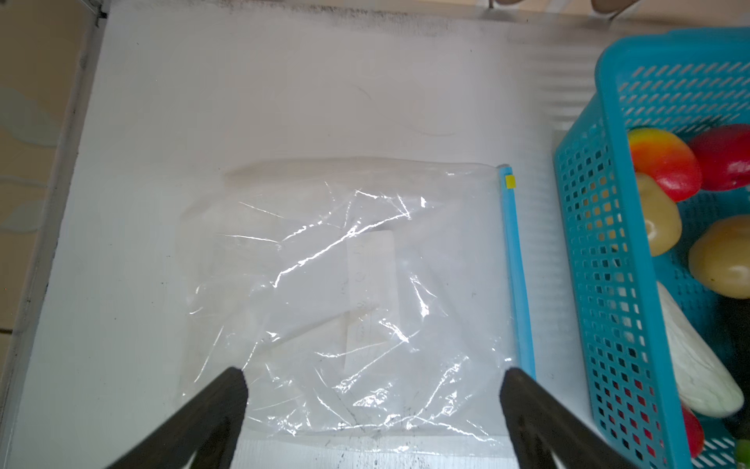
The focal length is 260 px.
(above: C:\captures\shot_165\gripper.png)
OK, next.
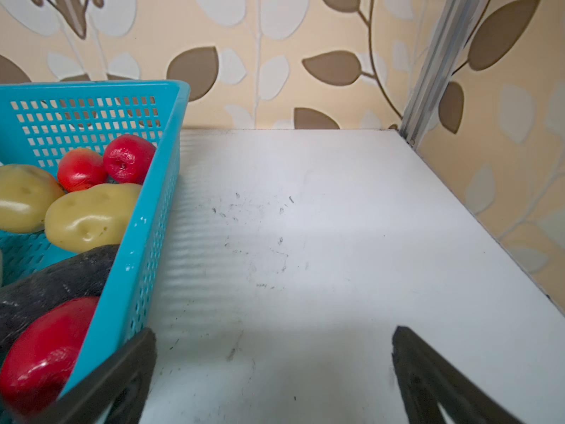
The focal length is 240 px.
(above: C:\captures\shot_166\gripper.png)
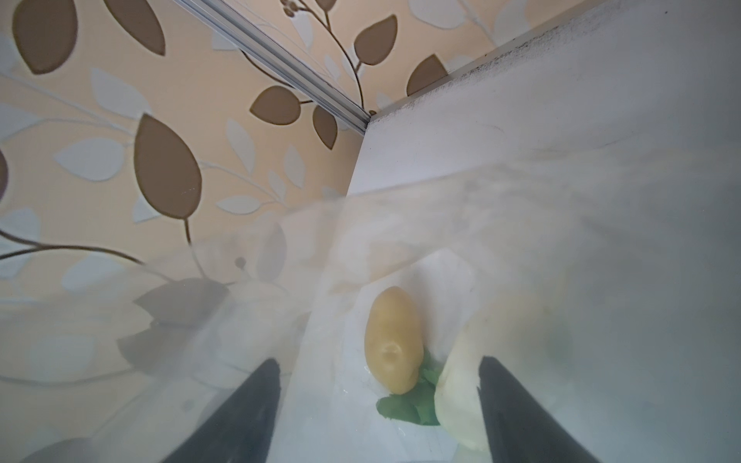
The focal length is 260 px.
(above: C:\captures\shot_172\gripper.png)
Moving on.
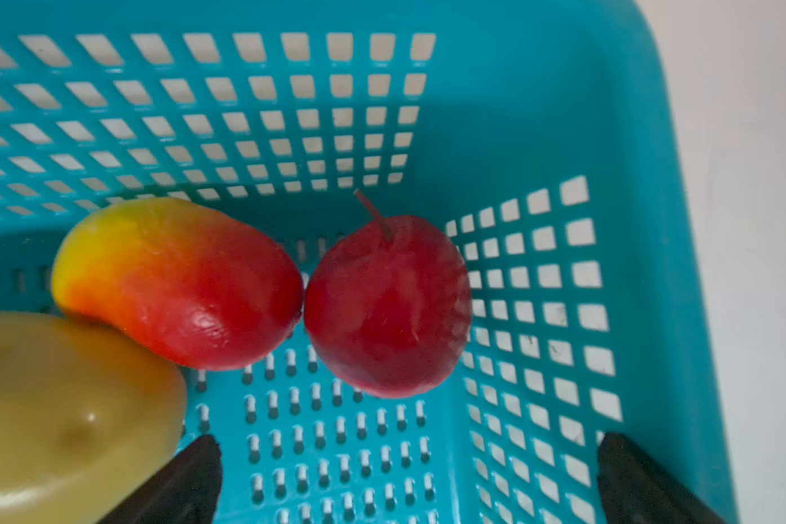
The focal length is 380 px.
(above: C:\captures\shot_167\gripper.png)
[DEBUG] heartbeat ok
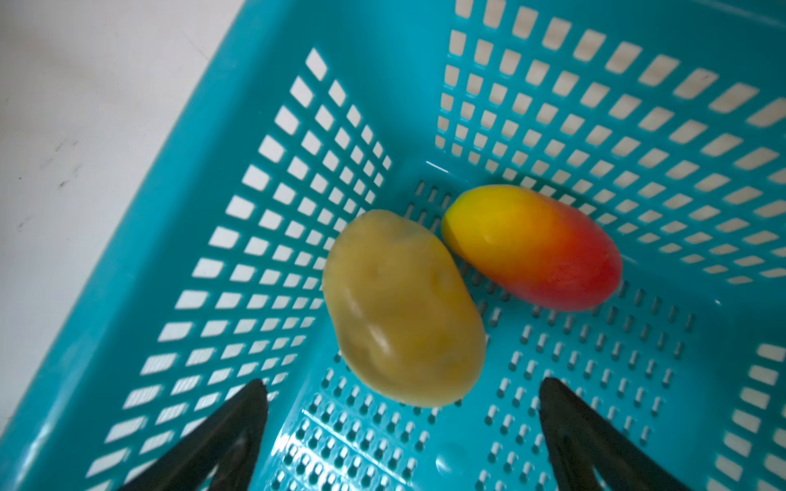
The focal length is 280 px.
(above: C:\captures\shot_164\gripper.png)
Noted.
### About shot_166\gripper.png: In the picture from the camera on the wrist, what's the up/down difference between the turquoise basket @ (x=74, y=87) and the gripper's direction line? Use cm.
up by 7.8 cm

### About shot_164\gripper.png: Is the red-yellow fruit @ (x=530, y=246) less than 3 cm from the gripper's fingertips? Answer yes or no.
no

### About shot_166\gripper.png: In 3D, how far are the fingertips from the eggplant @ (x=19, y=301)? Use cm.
approximately 16.2 cm

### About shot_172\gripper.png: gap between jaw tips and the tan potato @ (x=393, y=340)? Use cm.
approximately 15.4 cm

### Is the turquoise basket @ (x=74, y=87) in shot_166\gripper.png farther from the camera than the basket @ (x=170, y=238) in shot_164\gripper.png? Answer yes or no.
yes

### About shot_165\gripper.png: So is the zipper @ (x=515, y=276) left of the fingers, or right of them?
right

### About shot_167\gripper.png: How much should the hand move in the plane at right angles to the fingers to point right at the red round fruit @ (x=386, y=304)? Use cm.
left by 0.6 cm, up by 1.6 cm

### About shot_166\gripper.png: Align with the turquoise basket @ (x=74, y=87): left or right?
left

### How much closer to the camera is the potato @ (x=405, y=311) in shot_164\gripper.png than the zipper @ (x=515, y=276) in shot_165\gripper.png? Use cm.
16.1 cm

